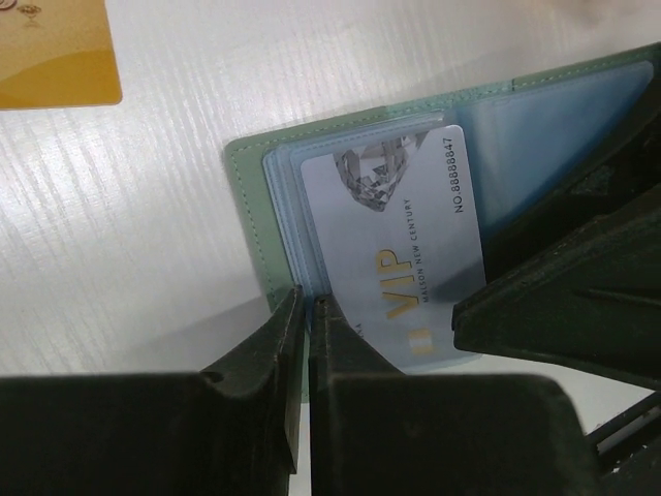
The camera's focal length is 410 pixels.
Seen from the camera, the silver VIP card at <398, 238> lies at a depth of 15cm.
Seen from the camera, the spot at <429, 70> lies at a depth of 16cm.
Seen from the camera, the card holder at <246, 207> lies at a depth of 14cm.
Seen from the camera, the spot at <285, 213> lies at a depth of 14cm.
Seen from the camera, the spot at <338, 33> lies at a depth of 14cm.
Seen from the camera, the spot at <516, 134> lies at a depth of 14cm.
